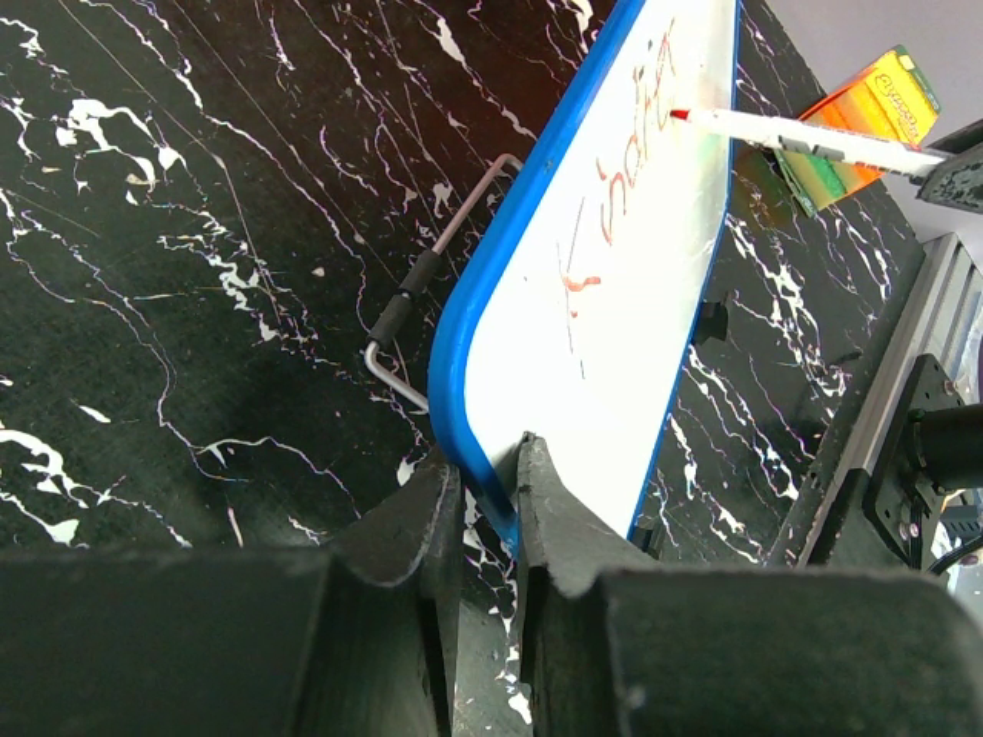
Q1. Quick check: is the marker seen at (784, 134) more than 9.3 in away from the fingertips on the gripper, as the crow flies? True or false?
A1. false

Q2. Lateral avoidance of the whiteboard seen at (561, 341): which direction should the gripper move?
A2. left

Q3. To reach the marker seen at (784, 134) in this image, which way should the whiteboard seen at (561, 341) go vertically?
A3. up

